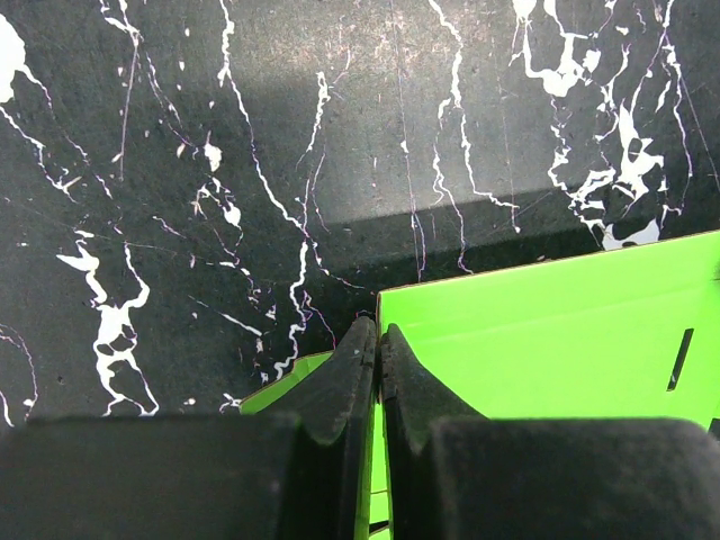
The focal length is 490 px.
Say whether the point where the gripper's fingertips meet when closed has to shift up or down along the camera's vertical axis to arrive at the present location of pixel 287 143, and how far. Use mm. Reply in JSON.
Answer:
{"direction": "up", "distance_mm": 65}

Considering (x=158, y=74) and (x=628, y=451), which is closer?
(x=628, y=451)

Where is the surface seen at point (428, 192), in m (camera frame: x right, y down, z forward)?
(0.027, -0.030, 0.190)

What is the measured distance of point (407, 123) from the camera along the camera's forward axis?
0.18 metres

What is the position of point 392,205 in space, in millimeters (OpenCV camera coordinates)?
(13, -25, 190)

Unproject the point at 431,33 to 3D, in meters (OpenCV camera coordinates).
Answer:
(0.026, -0.084, 0.171)

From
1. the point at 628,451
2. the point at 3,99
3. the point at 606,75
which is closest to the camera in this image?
the point at 628,451

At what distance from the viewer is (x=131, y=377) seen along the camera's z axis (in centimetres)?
19.9

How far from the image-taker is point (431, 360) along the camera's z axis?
17.3 centimetres

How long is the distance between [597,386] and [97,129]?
21.0 cm

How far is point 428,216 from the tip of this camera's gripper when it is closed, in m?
0.06

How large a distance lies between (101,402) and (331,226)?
11.8 cm

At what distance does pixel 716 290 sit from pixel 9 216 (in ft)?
0.84

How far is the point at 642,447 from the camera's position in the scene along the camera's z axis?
0.03 m

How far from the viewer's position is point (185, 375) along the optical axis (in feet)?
0.66

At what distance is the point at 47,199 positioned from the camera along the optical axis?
17.4 cm

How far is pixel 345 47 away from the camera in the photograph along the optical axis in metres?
0.17

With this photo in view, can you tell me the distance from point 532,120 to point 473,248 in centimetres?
5.5

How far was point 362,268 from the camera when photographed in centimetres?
19.6

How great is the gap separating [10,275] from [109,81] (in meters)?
0.08

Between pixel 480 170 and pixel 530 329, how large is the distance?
0.06 metres

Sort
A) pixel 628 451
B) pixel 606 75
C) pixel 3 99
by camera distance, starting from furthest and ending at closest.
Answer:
pixel 606 75, pixel 3 99, pixel 628 451

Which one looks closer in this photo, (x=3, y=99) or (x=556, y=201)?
(x=3, y=99)

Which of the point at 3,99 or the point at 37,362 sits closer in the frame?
the point at 3,99

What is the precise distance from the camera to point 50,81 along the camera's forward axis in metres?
0.16

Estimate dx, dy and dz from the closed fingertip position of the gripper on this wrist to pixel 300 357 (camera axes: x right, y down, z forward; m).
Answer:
(-0.030, 0.017, 0.057)

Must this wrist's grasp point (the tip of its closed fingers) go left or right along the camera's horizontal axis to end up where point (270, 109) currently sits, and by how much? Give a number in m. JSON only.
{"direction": "left", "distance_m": 0.037}
